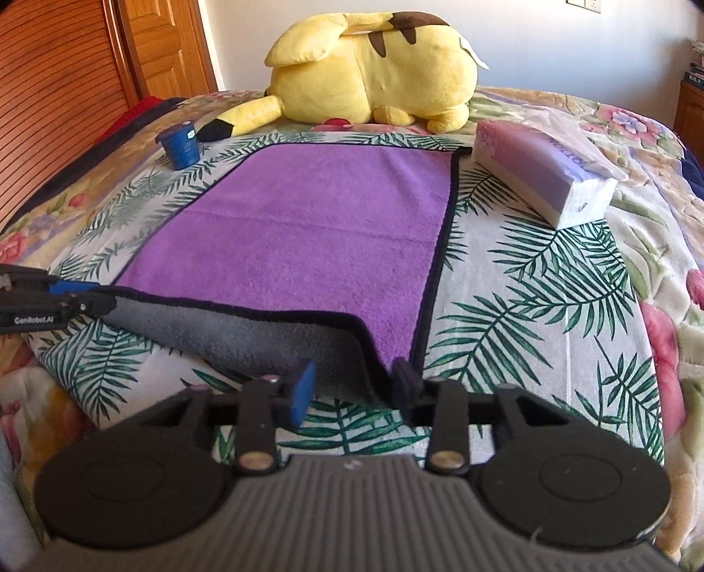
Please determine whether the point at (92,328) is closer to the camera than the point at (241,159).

Yes.

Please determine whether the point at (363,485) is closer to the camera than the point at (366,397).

Yes.

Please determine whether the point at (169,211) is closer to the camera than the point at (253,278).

No.

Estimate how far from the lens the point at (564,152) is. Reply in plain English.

The distance between the lens and the point at (564,152) is 24.8 cm.

